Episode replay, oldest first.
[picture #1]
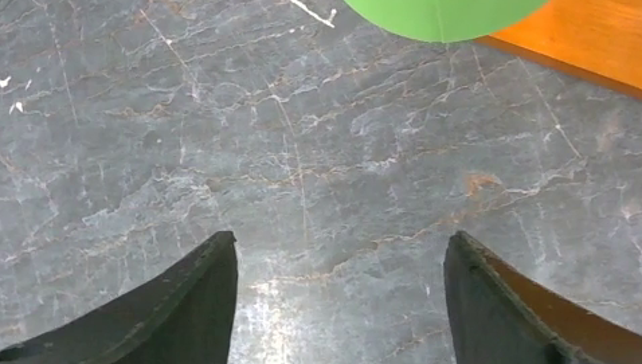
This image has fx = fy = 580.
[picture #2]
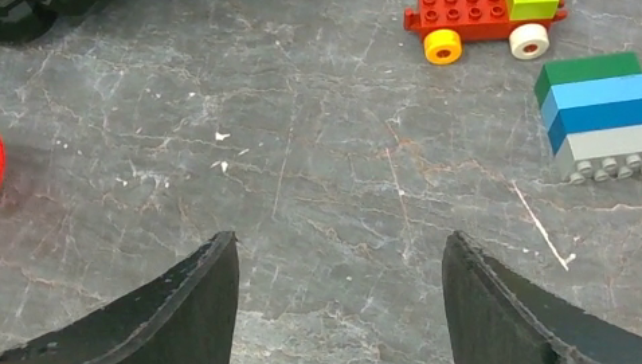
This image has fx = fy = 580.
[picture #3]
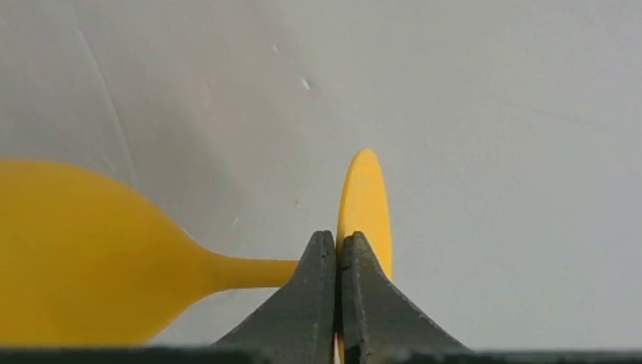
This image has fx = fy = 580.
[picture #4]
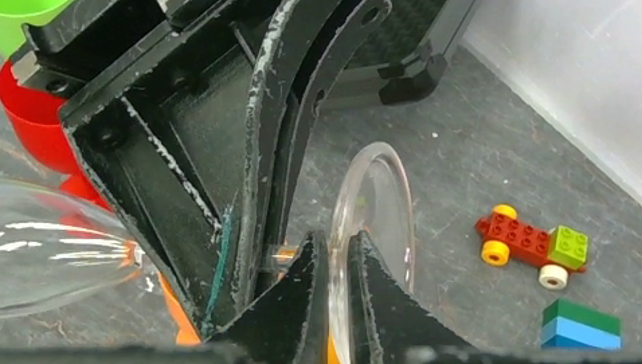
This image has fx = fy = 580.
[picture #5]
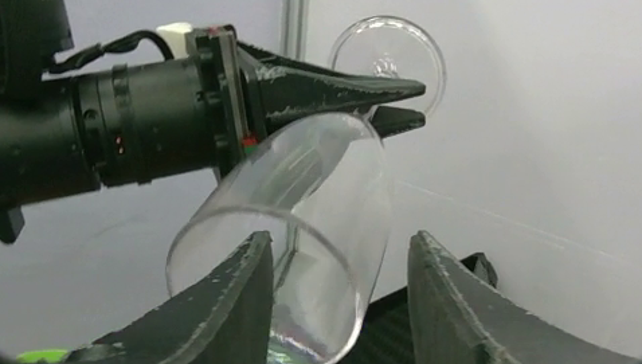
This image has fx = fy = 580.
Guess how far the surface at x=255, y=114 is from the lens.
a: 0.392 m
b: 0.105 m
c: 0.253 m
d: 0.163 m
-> c
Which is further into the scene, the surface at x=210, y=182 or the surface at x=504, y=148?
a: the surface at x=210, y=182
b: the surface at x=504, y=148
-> a
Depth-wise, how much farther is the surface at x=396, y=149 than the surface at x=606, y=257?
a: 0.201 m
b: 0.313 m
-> a
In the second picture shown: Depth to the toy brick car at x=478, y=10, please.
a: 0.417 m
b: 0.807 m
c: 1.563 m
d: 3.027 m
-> a
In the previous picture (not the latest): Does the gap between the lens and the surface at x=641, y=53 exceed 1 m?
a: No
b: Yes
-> a
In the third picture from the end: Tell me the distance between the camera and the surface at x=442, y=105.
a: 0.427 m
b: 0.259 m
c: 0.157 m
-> b
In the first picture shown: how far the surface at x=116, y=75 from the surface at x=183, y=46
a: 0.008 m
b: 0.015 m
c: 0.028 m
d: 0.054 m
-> d
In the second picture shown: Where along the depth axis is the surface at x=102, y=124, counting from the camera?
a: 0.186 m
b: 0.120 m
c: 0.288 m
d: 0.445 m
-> d
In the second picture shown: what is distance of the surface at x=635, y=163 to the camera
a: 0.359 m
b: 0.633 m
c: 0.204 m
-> a
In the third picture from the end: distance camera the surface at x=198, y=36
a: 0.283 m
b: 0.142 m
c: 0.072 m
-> a
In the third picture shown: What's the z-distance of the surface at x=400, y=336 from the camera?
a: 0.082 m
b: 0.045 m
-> a
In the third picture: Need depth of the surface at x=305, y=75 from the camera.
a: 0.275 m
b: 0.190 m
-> a
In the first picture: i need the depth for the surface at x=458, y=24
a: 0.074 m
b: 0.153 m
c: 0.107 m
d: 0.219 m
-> b
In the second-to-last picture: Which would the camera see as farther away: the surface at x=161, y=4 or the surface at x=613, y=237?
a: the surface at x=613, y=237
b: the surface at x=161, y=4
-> a
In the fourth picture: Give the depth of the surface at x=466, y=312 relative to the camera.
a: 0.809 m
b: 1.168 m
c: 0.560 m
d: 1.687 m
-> c
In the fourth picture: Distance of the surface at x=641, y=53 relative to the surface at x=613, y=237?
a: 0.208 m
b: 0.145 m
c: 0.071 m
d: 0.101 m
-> a
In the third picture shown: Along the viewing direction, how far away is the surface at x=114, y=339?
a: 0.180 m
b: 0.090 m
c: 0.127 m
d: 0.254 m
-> a
